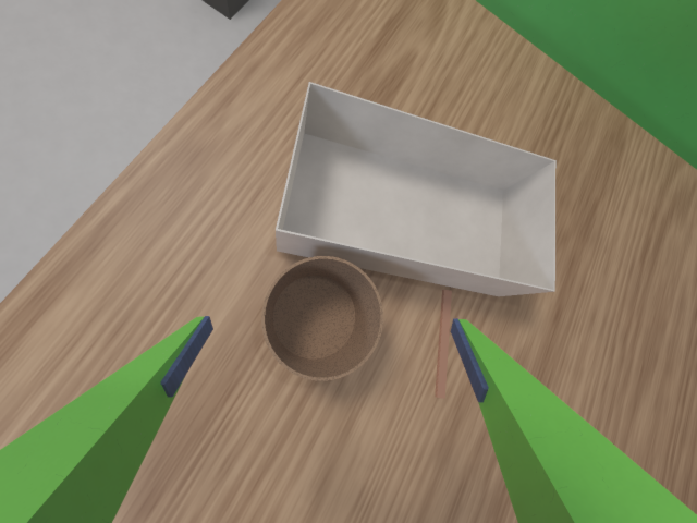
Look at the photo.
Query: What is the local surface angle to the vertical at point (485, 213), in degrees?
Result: 90
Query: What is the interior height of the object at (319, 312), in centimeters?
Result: 7.2
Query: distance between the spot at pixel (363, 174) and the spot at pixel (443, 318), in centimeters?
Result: 19.7
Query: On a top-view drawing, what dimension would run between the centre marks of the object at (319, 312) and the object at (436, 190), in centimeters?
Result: 16.1
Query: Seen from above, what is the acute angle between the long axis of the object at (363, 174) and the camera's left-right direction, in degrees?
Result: 9
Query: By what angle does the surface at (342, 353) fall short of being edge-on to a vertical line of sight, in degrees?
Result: 6
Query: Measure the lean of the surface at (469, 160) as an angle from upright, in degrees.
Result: 0
